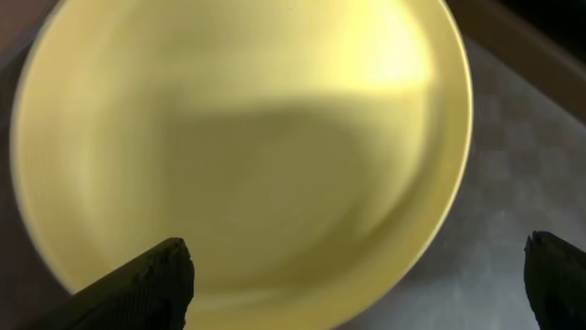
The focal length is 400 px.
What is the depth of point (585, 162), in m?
0.17
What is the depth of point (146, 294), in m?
0.08
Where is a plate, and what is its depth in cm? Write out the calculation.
Position in the image: (240, 105)
Edge pixels: (12, 118), (473, 118)
Span in pixels = 473 - 12 = 461 px
Actual span ≈ 18.6 cm
Depth = focal length × actual span / span in pixels = 400 × 18.6 / 461 = 16.1 cm
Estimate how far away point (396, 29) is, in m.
0.18
